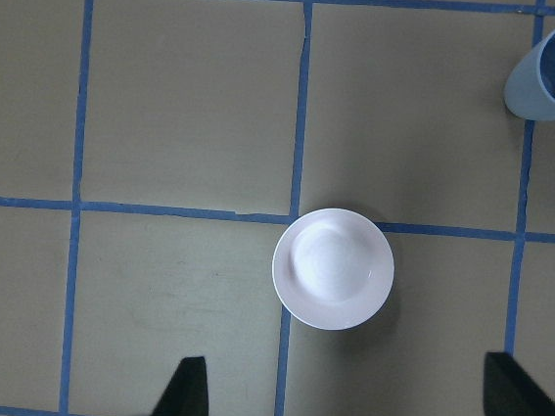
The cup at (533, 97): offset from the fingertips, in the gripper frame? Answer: 0.188 m to the right, 0.122 m up and 0.261 m forward
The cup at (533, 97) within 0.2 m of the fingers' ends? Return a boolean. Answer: false
